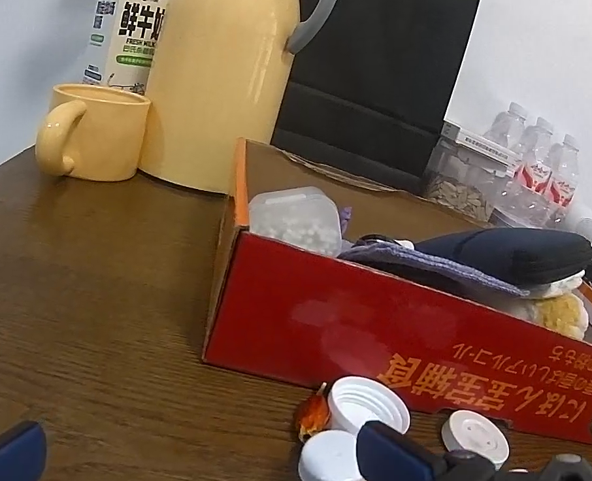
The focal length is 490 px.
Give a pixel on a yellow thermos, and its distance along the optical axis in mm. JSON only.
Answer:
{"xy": [232, 52], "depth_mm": 429}

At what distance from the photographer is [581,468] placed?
82 millimetres

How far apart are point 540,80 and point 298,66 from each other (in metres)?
0.437

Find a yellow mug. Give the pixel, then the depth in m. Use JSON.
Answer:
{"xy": [95, 140], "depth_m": 0.398}

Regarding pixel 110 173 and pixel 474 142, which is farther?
pixel 474 142

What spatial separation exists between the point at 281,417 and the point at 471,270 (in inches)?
4.98

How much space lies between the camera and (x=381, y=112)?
0.612 m

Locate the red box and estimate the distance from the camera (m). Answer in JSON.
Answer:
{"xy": [402, 340], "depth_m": 0.225}

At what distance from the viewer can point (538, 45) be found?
701 mm

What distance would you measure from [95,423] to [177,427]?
0.110ft

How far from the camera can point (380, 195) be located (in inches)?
17.21

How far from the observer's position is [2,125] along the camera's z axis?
0.659 m

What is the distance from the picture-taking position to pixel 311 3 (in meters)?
0.561

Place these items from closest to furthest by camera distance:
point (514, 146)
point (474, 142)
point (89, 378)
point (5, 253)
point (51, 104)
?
point (89, 378)
point (5, 253)
point (51, 104)
point (474, 142)
point (514, 146)

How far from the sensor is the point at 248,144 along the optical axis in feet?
1.343

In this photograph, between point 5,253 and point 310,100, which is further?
point 310,100

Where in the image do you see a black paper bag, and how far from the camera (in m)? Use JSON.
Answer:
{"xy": [383, 85], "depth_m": 0.600}

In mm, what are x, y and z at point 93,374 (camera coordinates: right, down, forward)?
(-87, 58, 193)

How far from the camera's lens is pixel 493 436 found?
236 mm

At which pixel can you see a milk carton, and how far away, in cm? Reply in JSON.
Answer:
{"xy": [131, 26], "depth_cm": 47.9}

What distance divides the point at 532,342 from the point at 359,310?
0.101 metres

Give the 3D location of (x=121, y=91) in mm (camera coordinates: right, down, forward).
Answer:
(-171, -157, 461)
